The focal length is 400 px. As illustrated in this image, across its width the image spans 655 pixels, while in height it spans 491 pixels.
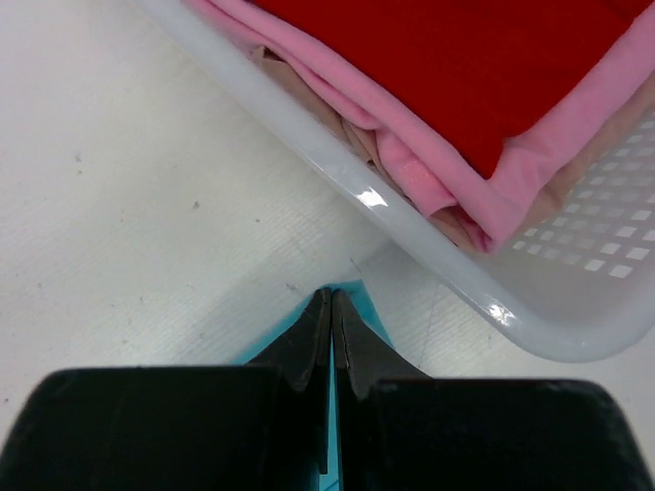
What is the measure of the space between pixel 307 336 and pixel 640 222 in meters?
0.167

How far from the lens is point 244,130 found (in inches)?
10.17

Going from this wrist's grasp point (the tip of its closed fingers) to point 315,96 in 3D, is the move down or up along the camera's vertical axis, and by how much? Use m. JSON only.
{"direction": "up", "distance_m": 0.086}

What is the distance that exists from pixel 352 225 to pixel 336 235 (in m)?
0.012

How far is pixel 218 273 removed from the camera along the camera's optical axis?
259 mm

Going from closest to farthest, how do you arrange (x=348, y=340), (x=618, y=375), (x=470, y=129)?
(x=348, y=340), (x=470, y=129), (x=618, y=375)

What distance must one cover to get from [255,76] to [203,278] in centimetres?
14.6

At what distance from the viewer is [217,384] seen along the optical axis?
0.109 ft

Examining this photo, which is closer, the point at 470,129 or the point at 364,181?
the point at 364,181

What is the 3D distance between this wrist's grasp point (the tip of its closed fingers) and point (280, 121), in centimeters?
7.0

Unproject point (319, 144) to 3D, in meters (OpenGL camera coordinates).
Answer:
(-0.006, 0.040, -0.151)

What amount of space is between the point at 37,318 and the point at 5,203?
0.258 ft

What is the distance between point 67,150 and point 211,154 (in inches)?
3.76

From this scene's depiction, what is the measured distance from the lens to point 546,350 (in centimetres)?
15.3

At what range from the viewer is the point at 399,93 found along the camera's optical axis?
16.9 centimetres

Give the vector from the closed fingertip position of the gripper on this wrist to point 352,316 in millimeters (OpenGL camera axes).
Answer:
(6, -1, 34)

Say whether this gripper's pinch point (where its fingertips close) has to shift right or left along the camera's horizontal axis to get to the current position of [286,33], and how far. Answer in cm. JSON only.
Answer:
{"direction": "left", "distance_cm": 1.9}

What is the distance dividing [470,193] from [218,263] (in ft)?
0.541

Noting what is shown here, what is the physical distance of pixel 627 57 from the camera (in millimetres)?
207

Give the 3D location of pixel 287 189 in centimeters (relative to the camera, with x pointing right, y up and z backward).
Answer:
(-3.1, 4.0, -25.8)

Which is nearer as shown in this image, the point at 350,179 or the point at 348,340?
the point at 348,340

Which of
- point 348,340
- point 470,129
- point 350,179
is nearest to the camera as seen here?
point 348,340

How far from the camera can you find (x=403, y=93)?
170mm

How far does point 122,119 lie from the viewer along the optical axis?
0.851 ft

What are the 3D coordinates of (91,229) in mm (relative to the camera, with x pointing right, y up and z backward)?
(-159, 15, -260)

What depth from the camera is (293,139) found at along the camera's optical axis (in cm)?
15.1
